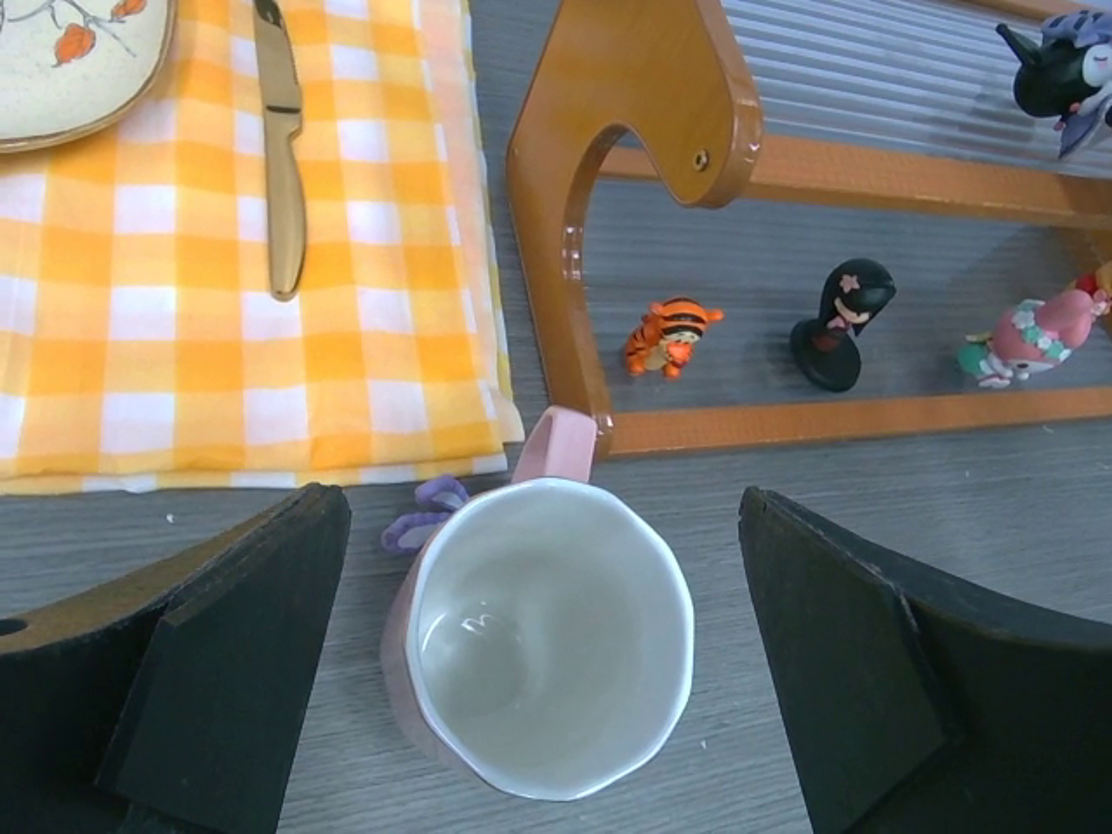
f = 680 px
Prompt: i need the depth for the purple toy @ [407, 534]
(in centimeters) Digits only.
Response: 27.0

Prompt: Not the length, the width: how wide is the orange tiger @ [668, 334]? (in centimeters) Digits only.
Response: 3.0

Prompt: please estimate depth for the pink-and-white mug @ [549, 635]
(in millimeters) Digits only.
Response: 266

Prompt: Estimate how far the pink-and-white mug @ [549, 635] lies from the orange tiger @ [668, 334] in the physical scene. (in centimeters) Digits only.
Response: 13.8

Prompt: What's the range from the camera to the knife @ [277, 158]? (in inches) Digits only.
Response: 13.2

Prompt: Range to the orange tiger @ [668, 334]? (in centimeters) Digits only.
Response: 30.5

